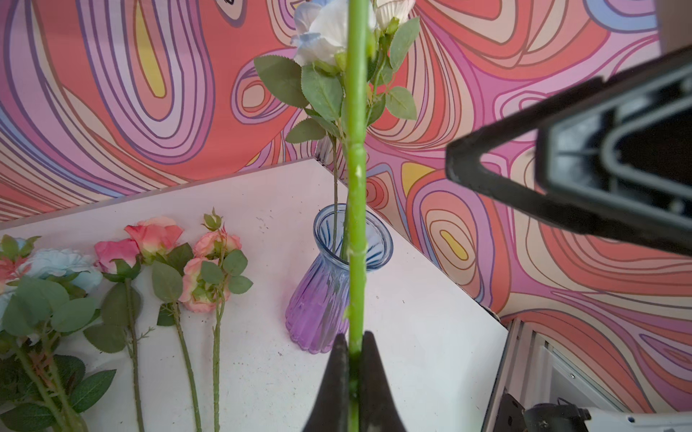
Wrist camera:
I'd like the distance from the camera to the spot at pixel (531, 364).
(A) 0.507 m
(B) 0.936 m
A

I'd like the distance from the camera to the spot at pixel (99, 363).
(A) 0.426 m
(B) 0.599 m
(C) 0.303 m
C

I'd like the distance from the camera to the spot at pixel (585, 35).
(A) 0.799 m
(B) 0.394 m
B

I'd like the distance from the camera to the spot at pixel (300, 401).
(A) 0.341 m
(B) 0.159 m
A

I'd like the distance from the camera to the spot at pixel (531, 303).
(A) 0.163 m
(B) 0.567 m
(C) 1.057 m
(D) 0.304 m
B

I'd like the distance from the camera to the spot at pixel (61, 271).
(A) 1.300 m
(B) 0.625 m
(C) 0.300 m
C

